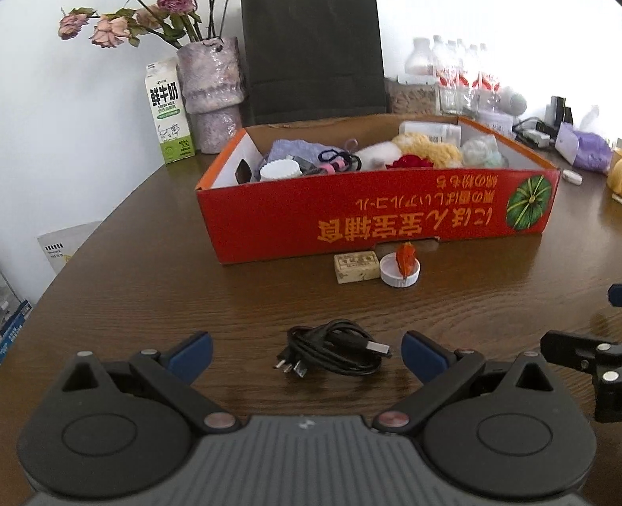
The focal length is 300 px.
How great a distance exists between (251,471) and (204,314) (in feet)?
0.58

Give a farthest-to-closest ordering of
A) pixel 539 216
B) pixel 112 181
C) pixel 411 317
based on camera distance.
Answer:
pixel 112 181 > pixel 539 216 > pixel 411 317

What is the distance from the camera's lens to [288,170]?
265mm

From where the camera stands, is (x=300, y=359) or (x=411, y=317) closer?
(x=300, y=359)

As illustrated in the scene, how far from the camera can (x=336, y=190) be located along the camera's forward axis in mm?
208

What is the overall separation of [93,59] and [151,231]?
0.63 m

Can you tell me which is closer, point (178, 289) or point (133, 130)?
point (178, 289)

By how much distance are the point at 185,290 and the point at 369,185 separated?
0.550 ft

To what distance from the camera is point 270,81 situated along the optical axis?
1.607 ft

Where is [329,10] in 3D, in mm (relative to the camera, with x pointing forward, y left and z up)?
(407, -35, 443)

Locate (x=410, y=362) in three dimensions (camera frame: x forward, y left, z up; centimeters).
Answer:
(12.4, -4.6, -4.9)

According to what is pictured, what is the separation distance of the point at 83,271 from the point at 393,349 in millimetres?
336

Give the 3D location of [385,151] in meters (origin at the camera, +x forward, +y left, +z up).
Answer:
(0.305, -0.081, 0.111)

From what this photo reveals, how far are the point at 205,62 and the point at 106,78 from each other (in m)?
0.35

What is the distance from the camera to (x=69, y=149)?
0.63 m

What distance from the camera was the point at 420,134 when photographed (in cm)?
32.1

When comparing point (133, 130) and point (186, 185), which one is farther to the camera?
point (133, 130)

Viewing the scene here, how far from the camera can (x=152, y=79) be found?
47.3 cm

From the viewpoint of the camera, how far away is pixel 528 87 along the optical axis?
0.53m

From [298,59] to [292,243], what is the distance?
419 mm

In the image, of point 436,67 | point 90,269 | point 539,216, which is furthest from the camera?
point 436,67

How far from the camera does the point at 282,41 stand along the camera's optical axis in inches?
17.54

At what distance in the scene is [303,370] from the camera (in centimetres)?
14.9
